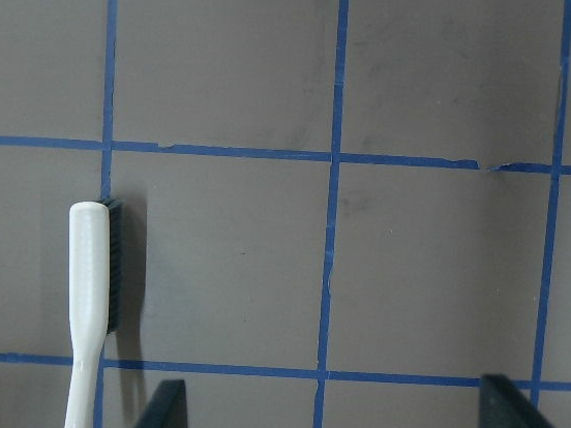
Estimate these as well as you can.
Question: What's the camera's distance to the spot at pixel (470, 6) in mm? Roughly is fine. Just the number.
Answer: 492

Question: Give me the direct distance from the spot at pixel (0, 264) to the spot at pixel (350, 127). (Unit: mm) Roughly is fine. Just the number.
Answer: 406

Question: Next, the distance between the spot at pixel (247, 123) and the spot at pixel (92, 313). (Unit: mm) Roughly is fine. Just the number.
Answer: 247

